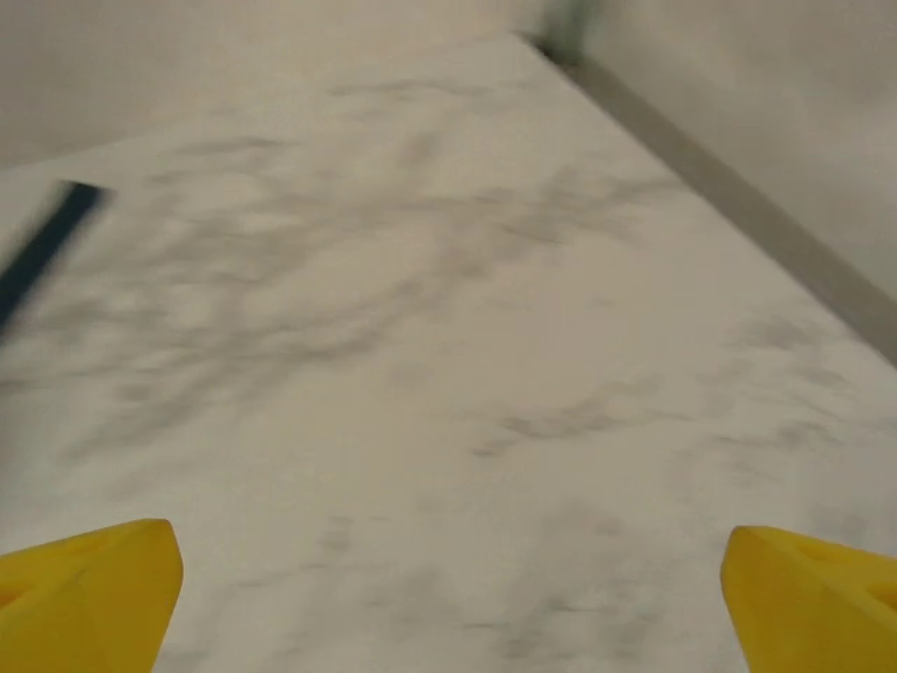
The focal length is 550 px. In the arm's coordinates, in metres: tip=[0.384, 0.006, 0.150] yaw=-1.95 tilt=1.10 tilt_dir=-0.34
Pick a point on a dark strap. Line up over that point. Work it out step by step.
Dark strap: pixel (42, 260)
Going straight down, the gripper lands at: (477, 670)
Offset right in the picture ≈ -0.260 m
Offset up in the picture ≈ 0.213 m
Picture right, in the arm's axes = (cos(yaw), sin(yaw)) = (cos(-1.95), sin(-1.95)) = (-0.370, -0.929)
Picture up, in the arm's axes = (-sin(yaw), cos(yaw)) = (0.929, -0.370)
Move = offset right · picture right + offset up · picture up = -0.260 · (-0.370, -0.929) + 0.213 · (0.929, -0.370) = (0.294, 0.163) m
Goal = tip + move = (0.384, 0.006) + (0.294, 0.163) = (0.678, 0.169) m
Length of the move = √(0.294² + 0.163²) = 0.336 m
Already lined up (within 0.02 m)? 0.336 ≥ 0.02, so no
